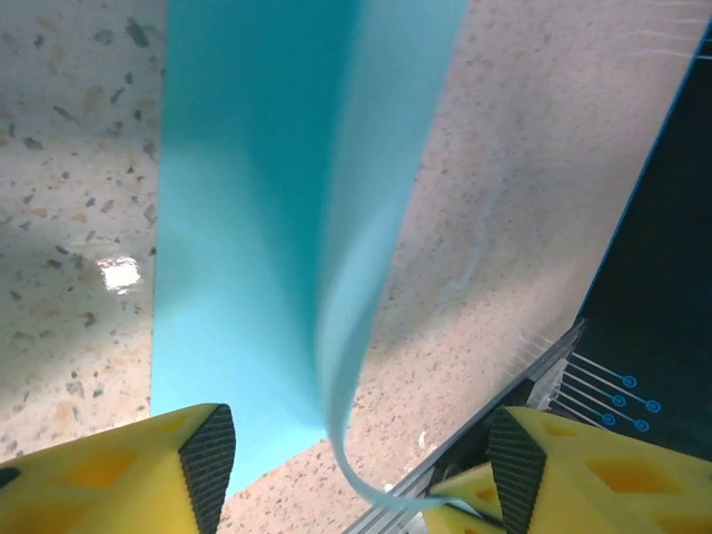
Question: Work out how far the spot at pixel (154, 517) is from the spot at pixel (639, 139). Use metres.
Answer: Somewhere around 0.517 m.

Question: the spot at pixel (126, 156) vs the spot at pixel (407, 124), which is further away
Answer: It's the spot at pixel (407, 124).

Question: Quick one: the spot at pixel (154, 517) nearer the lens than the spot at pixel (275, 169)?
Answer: Yes.

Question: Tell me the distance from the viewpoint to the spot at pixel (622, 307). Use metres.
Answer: That's 0.616 m.

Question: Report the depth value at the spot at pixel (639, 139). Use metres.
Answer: Approximately 0.435 m.

